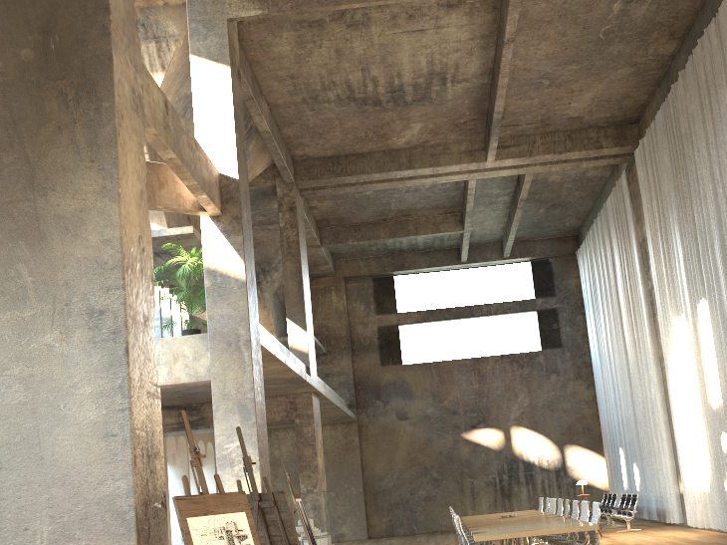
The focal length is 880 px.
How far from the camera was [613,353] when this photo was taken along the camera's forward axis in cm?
2449

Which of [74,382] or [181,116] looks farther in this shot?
[181,116]

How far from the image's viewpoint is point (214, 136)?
13.5 m

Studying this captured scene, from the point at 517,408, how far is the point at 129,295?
2403 centimetres

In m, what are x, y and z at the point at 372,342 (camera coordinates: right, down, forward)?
(0.32, 2.36, 29.50)

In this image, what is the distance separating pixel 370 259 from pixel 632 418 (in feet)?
35.8

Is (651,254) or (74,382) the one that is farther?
(651,254)

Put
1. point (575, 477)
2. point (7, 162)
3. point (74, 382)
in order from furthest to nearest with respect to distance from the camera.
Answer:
point (575, 477)
point (7, 162)
point (74, 382)

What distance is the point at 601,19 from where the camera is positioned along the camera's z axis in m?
15.9

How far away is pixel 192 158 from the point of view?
1175 centimetres

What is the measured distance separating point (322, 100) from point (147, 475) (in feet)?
43.8

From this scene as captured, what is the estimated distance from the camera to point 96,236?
19.3ft

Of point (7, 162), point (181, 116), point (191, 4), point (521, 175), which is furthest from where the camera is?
point (521, 175)

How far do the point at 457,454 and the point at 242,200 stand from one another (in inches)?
682

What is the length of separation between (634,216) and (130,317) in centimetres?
1749

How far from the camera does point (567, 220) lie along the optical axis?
2774 centimetres

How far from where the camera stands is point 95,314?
575 cm

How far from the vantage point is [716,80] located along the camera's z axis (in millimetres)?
14814

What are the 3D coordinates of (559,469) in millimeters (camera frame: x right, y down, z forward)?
(6404, 6438, 27936)

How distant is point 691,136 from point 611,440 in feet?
40.0

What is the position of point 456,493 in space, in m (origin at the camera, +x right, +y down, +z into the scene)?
(3.04, 7.23, 28.05)

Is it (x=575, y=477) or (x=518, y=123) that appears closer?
(x=518, y=123)

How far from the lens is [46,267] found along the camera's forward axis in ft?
19.2
